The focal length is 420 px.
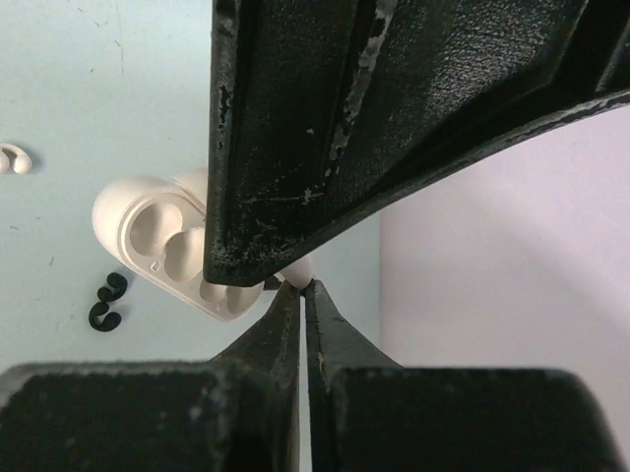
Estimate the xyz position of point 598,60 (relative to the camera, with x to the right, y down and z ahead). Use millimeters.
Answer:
(47, -29, 70)

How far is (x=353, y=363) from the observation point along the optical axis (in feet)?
0.250

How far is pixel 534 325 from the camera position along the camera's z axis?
526 millimetres

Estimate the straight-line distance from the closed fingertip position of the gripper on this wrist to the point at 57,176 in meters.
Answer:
0.281

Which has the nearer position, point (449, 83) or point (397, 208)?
point (449, 83)

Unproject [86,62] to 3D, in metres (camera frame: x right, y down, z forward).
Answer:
(-0.189, -0.144, 0.343)

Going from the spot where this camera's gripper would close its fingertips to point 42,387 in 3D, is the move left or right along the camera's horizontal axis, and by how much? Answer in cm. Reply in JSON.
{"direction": "left", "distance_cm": 1.7}

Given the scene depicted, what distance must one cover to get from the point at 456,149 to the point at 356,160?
1.9cm

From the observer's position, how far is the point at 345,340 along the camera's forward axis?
0.294ft

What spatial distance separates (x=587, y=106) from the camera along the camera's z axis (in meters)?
0.071

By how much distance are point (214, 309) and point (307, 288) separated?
34 millimetres

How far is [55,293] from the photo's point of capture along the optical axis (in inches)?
13.25

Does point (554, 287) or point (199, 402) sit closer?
point (199, 402)

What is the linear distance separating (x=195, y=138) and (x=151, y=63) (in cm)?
7.8

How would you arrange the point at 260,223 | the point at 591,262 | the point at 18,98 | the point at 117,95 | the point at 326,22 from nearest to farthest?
the point at 326,22
the point at 260,223
the point at 18,98
the point at 117,95
the point at 591,262

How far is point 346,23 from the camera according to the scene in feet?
0.227

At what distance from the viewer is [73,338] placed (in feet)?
1.143

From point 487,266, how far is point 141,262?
1.726ft

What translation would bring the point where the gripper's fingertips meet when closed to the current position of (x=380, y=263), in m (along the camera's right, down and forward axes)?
(0.107, 0.025, 0.520)

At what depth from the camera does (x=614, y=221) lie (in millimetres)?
463

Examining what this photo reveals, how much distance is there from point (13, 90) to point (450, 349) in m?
0.579

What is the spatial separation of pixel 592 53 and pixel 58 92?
37.0 cm

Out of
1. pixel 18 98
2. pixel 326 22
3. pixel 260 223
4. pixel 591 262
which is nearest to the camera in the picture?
pixel 326 22

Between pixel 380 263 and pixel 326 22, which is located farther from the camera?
pixel 380 263

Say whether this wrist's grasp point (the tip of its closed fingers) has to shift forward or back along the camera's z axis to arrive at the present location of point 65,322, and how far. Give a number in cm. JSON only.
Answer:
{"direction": "forward", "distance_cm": 19.3}

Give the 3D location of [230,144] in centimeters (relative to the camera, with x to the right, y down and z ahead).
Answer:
(-1.6, -1.7, 8.0)

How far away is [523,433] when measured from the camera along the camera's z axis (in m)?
0.031
